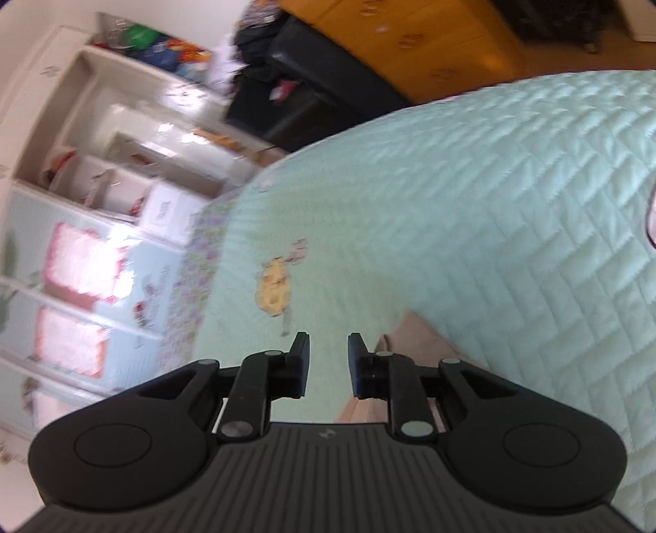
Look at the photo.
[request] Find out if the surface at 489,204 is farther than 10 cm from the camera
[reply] yes
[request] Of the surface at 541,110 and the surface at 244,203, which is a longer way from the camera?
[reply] the surface at 244,203
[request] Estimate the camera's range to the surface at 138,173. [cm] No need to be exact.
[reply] 226 cm
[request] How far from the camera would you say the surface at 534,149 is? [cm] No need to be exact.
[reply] 15 cm
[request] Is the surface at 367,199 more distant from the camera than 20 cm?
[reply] yes
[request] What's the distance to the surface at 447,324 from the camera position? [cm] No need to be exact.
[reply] 18 cm
